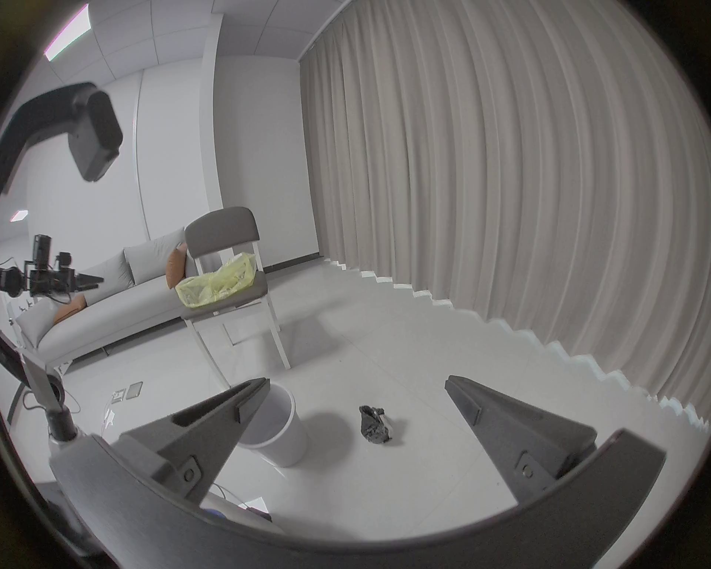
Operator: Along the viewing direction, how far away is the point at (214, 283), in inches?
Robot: 27.1 inches.
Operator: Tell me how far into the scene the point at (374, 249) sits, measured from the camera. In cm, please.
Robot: 176.8 centimeters.
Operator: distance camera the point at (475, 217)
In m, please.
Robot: 0.943 meters.
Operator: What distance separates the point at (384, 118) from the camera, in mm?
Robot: 1153 millimeters.
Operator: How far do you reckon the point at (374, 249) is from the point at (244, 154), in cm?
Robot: 196.3 centimeters.
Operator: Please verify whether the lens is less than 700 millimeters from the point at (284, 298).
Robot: No.
